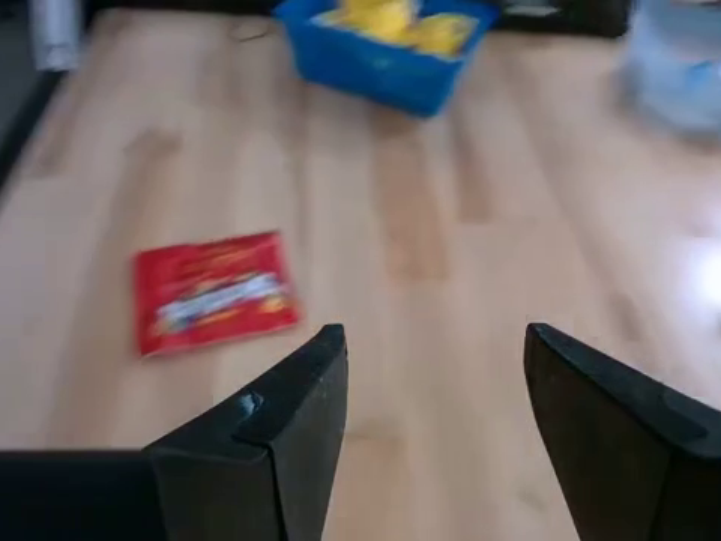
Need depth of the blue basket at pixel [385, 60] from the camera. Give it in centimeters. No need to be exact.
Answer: 37 centimetres
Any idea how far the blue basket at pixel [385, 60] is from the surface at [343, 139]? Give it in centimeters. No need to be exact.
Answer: 7 centimetres
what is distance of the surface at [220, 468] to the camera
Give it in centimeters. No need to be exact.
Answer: 4 centimetres
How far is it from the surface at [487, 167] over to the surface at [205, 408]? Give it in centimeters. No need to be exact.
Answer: 26 centimetres
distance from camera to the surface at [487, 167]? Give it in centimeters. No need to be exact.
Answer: 37 centimetres
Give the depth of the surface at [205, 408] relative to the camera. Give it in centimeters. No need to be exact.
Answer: 24 centimetres
